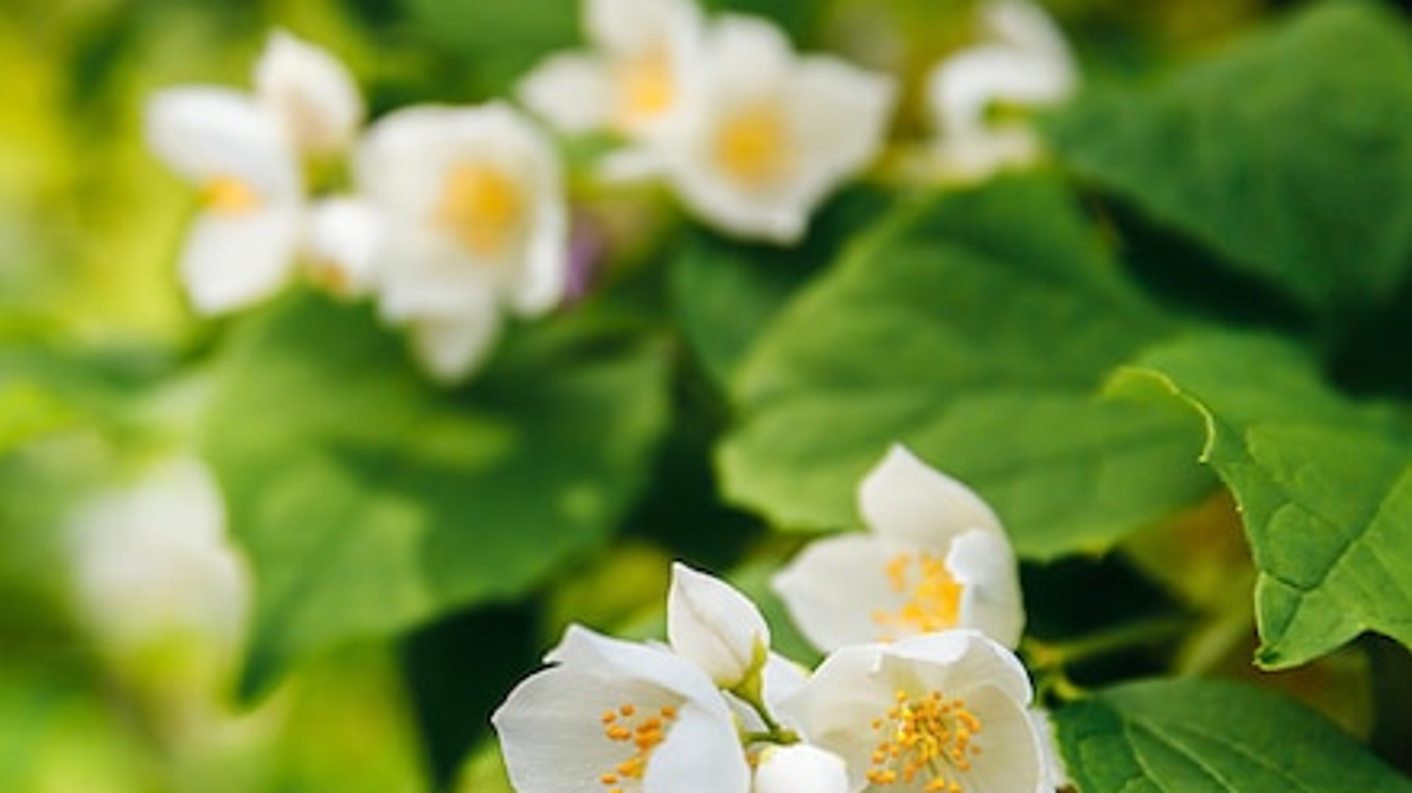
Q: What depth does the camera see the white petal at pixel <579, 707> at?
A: approximately 29.7 centimeters
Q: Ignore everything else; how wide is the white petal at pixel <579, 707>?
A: approximately 1.7 centimeters
